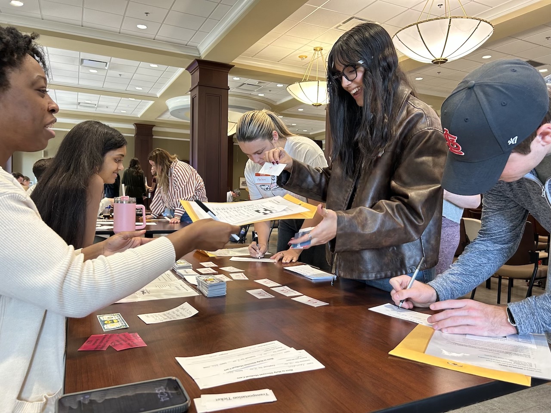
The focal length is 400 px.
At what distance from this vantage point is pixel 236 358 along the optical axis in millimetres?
806

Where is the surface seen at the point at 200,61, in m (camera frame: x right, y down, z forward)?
(-1.23, -2.40, 6.54)

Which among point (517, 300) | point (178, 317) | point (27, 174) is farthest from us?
point (27, 174)

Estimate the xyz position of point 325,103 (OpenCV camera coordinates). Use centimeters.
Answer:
(86, -176, 679)

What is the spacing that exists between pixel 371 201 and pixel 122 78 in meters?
8.16

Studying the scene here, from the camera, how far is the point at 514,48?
6.14m

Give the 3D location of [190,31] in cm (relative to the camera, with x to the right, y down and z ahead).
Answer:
(-124, -255, 577)

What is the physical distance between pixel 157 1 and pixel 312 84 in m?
2.50

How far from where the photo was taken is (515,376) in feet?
2.46

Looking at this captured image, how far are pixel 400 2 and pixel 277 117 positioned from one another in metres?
3.46

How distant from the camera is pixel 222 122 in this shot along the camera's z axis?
7.02 metres

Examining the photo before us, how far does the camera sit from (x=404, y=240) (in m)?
1.23

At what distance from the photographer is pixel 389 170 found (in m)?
1.33

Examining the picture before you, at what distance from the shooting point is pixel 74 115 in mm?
11758

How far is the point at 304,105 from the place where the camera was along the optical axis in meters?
10.5

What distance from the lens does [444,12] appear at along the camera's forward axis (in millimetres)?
5094

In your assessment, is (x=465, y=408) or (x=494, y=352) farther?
(x=465, y=408)

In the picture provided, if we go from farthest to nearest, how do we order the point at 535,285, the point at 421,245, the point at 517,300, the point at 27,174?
the point at 27,174, the point at 535,285, the point at 517,300, the point at 421,245

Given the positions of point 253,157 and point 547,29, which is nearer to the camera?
point 253,157

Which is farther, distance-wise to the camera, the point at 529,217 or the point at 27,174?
the point at 27,174

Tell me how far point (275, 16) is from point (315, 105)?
203cm

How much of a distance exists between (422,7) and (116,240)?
5.03 meters

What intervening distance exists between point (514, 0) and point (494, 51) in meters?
1.51
